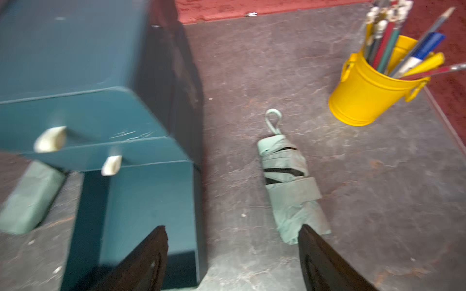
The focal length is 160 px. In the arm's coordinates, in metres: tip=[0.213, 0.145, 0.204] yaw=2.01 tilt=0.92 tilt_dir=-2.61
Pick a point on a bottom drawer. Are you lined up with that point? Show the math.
Bottom drawer: at (149, 196)
Where the gripper would land, going straight down: (244, 230)
Error right in the picture ≈ -0.177 m
Error up in the picture ≈ 0.050 m
Picture right, in the arm's axes = (cos(yaw), sin(yaw)) = (cos(2.01), sin(2.01)) = (-0.425, 0.905)
Picture up, in the arm's axes = (-sin(yaw), cos(yaw)) = (-0.905, -0.425)
Move = error right × picture right + error up × picture up = -0.177 × (-0.425, 0.905) + 0.050 × (-0.905, -0.425) = (0.030, -0.181) m
Goal = tip + move = (0.213, 0.145) + (0.030, -0.181) = (0.243, -0.036) m
Distance to move = √(0.030² + (-0.181)²) = 0.183 m
Lined up (within 0.02 m)? 0.183 ≥ 0.02, so no
